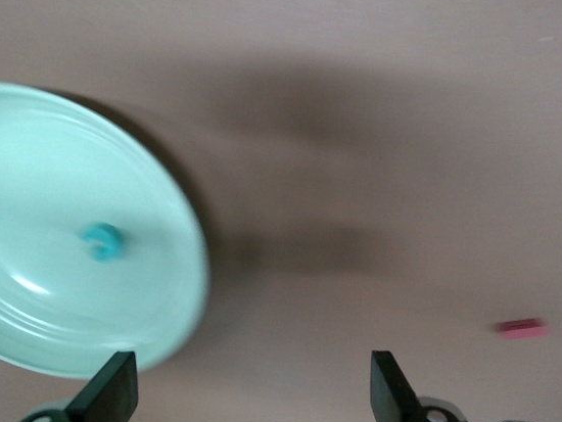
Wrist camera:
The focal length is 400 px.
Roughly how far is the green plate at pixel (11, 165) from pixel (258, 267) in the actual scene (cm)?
The distance is about 16.1 centimetres.
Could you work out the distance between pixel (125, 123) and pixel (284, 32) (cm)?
I get 10.2 centimetres.
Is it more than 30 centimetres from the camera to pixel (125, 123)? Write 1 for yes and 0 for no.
0
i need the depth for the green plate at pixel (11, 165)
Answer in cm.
The green plate at pixel (11, 165) sits about 23.3 centimetres away.
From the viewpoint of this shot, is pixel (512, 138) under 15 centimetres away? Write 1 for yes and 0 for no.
0
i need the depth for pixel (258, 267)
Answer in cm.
Depth: 25.8 centimetres.
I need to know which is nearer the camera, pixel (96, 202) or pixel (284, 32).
Should be pixel (284, 32).
